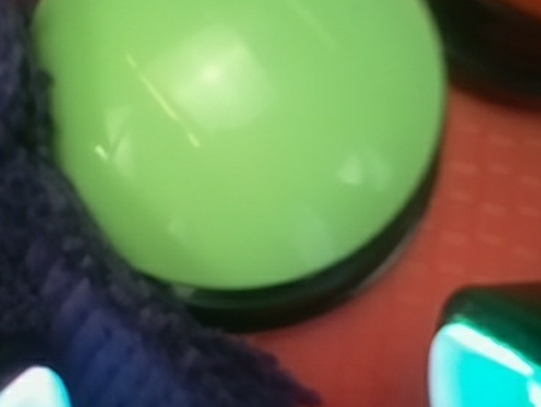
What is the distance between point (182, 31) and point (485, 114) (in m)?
0.077

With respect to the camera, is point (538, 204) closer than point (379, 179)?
No

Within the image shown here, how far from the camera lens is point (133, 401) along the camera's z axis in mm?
63

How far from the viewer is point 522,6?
0.296 feet

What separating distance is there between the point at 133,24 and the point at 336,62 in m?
0.032

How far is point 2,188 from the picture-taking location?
0.063 meters

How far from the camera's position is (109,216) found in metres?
0.070

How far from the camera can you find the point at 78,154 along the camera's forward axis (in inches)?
2.78

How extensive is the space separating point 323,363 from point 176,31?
71mm

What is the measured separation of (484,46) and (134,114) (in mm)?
75

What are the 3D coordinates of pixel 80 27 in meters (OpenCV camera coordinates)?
(-0.030, -0.028, 0.075)

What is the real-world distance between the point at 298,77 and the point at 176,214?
28 millimetres

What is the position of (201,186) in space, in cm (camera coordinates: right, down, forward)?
(-1.0, -0.2, 7.0)

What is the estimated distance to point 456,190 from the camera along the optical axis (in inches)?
4.37

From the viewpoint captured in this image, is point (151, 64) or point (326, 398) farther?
point (326, 398)

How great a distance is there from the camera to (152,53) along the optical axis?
0.073 metres

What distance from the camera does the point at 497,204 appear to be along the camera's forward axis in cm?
11.1

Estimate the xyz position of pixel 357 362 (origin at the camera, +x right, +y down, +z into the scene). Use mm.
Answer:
(18, 33, 103)

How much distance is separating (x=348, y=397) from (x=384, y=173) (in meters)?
0.052

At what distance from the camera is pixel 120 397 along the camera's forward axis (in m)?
0.063

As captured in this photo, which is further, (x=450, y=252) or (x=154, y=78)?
(x=450, y=252)
